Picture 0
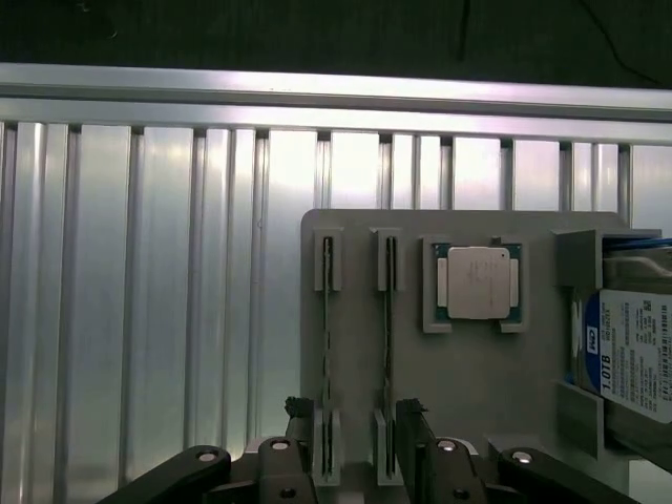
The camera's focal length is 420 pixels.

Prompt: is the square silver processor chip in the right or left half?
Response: Right.

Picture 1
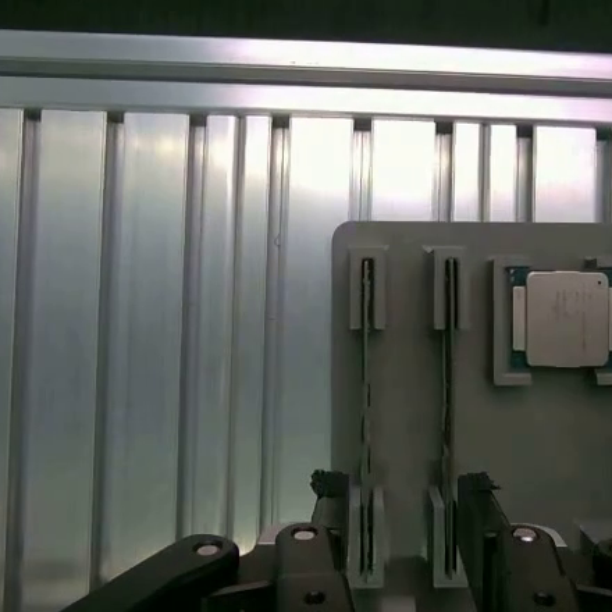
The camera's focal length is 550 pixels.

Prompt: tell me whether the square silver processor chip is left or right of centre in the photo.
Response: Right.

